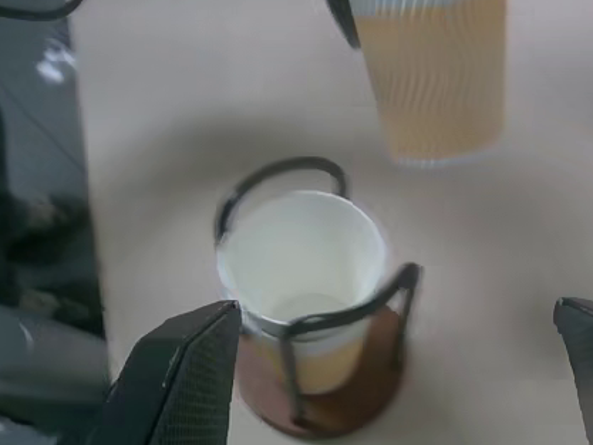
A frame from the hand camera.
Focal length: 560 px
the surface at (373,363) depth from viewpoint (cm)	32.3
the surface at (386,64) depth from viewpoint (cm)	24.6
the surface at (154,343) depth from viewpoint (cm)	7.8
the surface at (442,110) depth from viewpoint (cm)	25.0
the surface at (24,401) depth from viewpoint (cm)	47.6
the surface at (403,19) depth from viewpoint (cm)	22.7
